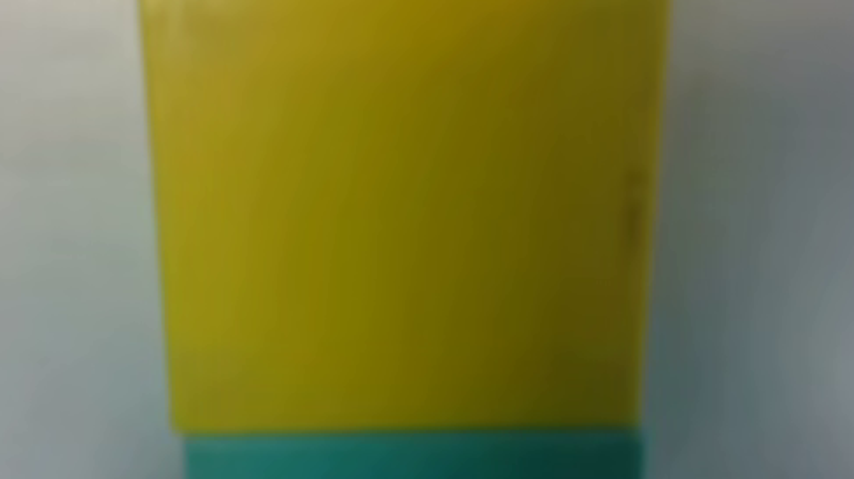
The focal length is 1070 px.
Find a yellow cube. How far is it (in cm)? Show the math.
Pixel: (405, 127)
Edges: (156, 185), (652, 182)
Size in the image = √((652 − 156)² + (185 − 182)²) = 496 px
Real size ≈ 4.5 cm
Distance = focal length × real size ÷ size in the image = 1070 × 4.5 ÷ 496 = 9.7 cm
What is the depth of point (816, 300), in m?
0.136
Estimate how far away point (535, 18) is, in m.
0.094
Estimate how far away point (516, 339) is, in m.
0.102
